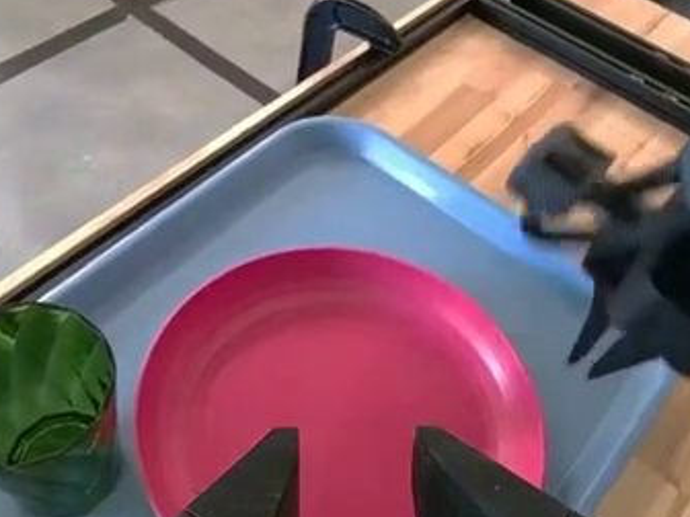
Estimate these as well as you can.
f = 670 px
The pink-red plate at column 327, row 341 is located 35.4 cm from the end effector's fingertips.
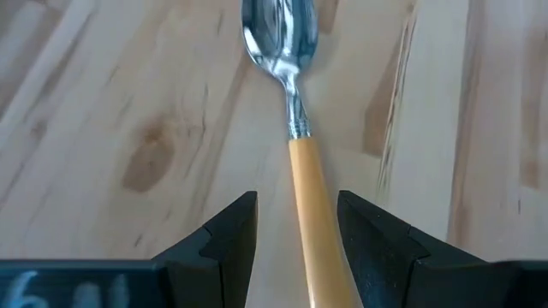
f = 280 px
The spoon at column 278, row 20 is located 9.2 cm from the end effector's fingertips.
